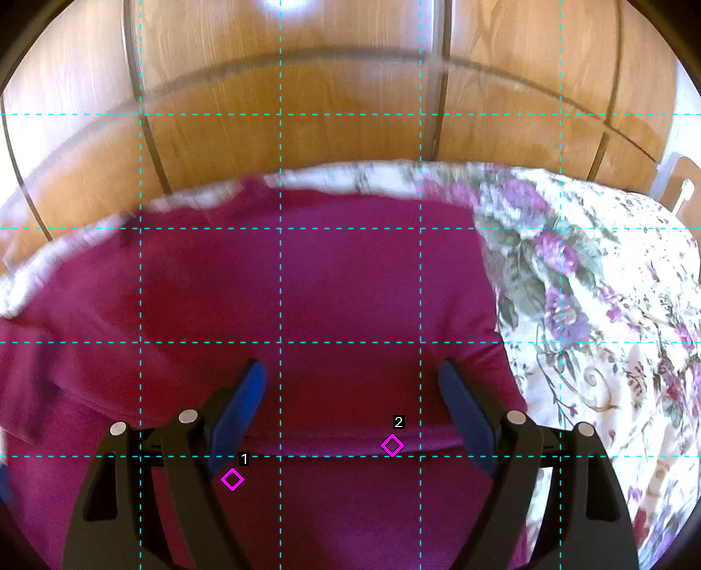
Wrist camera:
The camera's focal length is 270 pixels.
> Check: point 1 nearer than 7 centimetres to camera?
no
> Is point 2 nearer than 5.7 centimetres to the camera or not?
no
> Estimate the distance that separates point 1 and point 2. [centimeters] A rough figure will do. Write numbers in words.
seven centimetres
